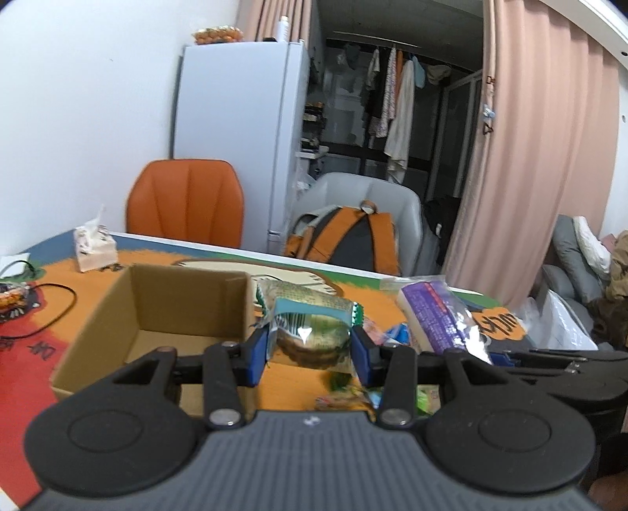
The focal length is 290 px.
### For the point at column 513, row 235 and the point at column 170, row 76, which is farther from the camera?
the point at column 513, row 235

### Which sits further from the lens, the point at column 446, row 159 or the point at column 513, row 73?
the point at column 446, row 159

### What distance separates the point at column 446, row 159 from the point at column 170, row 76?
9.0 feet

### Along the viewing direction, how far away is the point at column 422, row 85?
7.4 feet

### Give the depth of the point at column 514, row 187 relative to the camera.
4.7 feet

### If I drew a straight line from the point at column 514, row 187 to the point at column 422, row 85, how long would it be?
4.9 feet

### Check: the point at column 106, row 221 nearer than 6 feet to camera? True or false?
true

